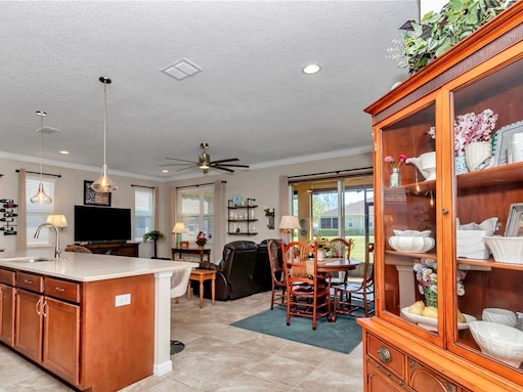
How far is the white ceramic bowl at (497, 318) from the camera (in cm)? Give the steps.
Endpoints: (482, 312), (517, 320)
True size: about 13.2 cm
Size in pixels = sqrt((517 - 482)^2 + (320 - 312)^2) = 36 px
Focal length: about 320 px
Depth = focal length * true size / size in pixels = 320 * 13.2 / 36 = 117.3 cm
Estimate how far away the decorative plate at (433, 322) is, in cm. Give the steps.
Endpoints: (400, 310), (476, 319)
True size: about 30.9 cm
Size in pixels = sqrt((476 - 400)^2 + (319 - 310)^2) = 77 px
Depth = focal length * true size / size in pixels = 320 * 30.9 / 77 = 128.4 cm
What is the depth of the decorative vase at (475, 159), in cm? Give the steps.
Endpoints: (455, 157), (491, 157)
True size: about 13.0 cm
Size in pixels = 491 - 455 = 36 px
Depth = focal length * true size / size in pixels = 320 * 13.0 / 36 = 115.6 cm
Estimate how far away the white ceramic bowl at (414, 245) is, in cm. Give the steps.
Endpoints: (388, 244), (434, 245)
True size: about 20.0 cm
Size in pixels = sqrt((434 - 388)^2 + (245 - 244)^2) = 46 px
Depth = focal length * true size / size in pixels = 320 * 20.0 / 46 = 139.1 cm
